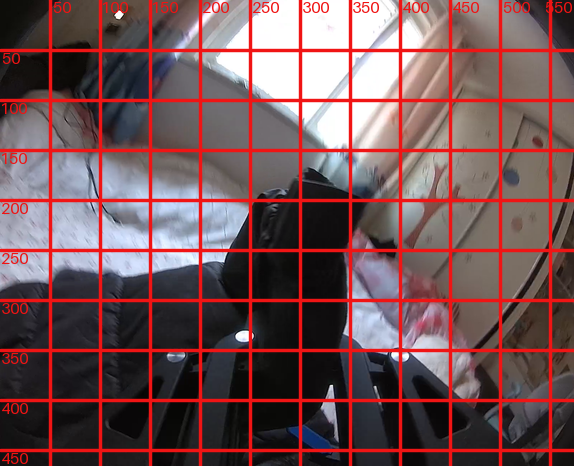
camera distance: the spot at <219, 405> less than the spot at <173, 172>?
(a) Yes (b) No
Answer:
a
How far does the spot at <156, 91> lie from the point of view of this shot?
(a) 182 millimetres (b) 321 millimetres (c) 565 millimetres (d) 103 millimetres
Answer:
c
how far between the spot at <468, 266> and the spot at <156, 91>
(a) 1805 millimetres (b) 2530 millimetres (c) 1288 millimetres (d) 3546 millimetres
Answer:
a
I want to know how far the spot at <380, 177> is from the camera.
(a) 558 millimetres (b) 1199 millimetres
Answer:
b
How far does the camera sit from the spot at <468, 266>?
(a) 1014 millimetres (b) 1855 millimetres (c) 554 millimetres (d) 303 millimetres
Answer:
a
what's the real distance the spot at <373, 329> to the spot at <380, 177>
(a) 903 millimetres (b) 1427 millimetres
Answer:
a
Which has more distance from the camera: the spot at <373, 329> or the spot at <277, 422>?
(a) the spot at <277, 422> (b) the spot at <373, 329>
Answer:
b
